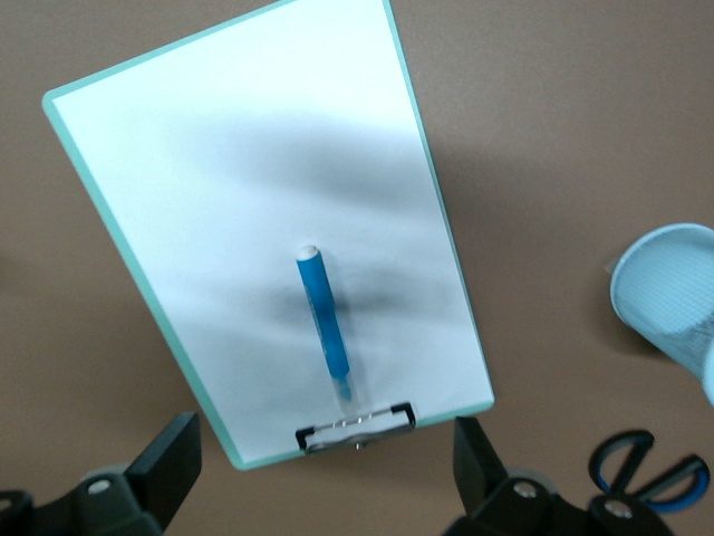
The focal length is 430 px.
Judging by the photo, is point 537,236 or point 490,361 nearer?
point 537,236

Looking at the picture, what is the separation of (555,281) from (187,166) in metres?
0.26

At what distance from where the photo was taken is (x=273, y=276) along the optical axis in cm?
30.4

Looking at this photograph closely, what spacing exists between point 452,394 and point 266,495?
18.7cm

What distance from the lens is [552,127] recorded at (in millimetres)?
269

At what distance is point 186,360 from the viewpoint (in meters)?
0.33

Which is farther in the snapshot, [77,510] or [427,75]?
[427,75]

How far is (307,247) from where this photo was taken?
0.971ft

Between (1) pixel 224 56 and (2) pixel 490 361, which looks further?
(2) pixel 490 361

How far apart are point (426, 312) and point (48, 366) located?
297 mm

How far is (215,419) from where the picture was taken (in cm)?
34.6

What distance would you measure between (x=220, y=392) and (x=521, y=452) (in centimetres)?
24.8

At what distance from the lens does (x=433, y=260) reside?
29.7 centimetres

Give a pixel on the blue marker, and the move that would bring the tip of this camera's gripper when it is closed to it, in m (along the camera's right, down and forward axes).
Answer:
[322,326], offset (-0.015, -0.020, 0.139)

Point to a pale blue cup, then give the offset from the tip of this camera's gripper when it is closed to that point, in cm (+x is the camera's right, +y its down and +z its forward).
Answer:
(669,290), offset (20.8, -4.6, 10.9)

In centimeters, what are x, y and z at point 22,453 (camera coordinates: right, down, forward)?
(-28.6, 15.6, 36.4)

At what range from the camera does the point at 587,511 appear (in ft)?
0.33

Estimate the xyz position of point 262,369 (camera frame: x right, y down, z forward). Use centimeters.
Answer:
(-7.4, 7.5, 32.9)

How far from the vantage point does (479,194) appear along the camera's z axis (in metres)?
0.28

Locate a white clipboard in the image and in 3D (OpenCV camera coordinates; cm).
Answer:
[222, 166], at (-8.9, -6.7, 28.0)
